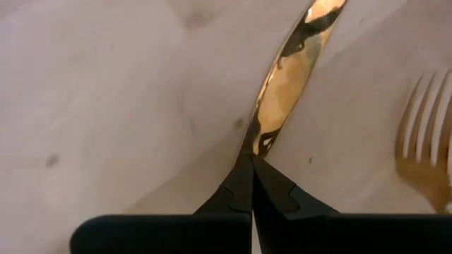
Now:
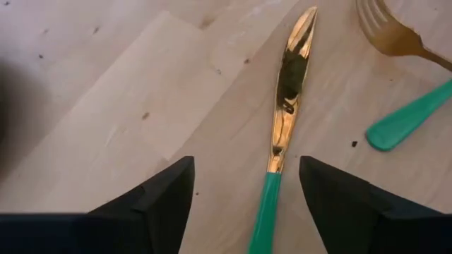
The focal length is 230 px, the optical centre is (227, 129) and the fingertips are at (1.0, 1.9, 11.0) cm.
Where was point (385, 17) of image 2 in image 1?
[436, 161]
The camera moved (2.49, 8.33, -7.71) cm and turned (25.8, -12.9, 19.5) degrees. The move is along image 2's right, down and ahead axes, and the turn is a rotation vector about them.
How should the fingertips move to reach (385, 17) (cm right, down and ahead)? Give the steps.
Same point in image 1: (436, 161)
Lens distortion: small
Without the rotation = (436, 161) rotated by (-25.8, 12.9, -19.5) degrees = (614, 185)
Parallax in x = 614 - 385 = 229 px
Pixels from centre = 614 - 227 = 387 px
Depth = (focal length * move right - pixels from centre * move ahead) / parallax = (230 * 2.49 - 387 * (-7.71)) / 229 = (572.7 - (-2983.77)) / 229 = 3556.47 / 229 = 15.5 cm
Right of the camera ≈ 10.8 cm
Down from the camera ≈ -7.6 cm
Offset = (right, down, depth) - fingertips = (10.8, -7.6, 15.5) - (1.0, 1.9, 11.0) = (9.8, -9.5, 4.5) cm
Is that point where the fingertips would close? no
